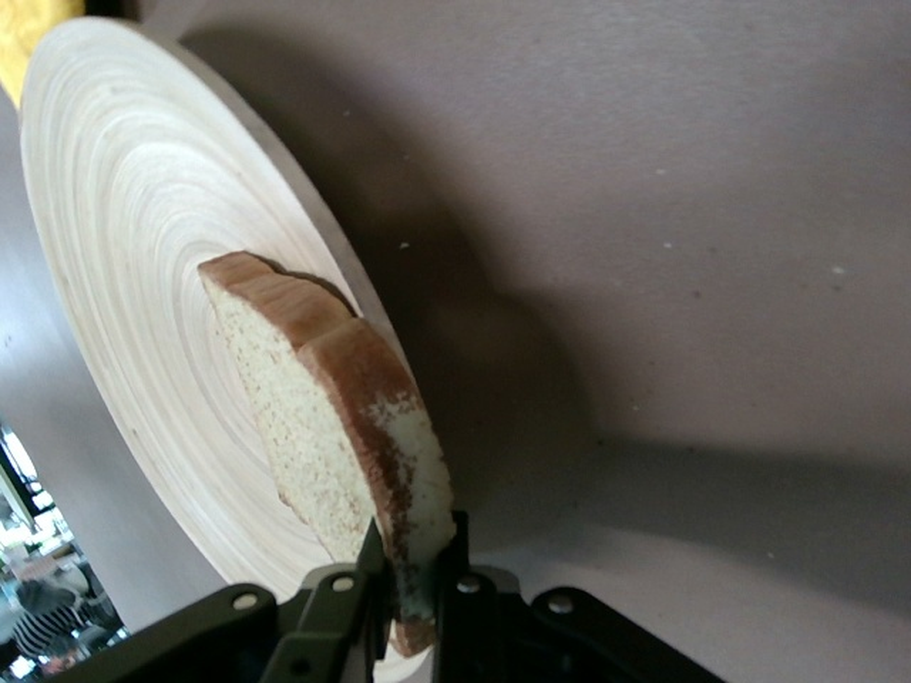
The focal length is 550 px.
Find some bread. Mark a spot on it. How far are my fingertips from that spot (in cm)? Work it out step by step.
Where the fingertips would meet: at (423, 544), depth ≈ 16.4 cm
Bread: at (343, 423), depth ≈ 12.0 cm
Forward = object depth − fingertip depth = 12.0 − 16.4 = -4.4 cm
Right of the fingertips ≈ -1.4 cm
Down from the fingertips ≈ -4.2 cm
Distance = √(forward² + right² + down²) = √((-4.4)² + (-1.4)² + (-4.2)²) = 6.2 cm
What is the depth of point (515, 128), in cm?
13.7
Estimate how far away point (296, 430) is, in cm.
16.4
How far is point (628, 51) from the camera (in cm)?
11.4
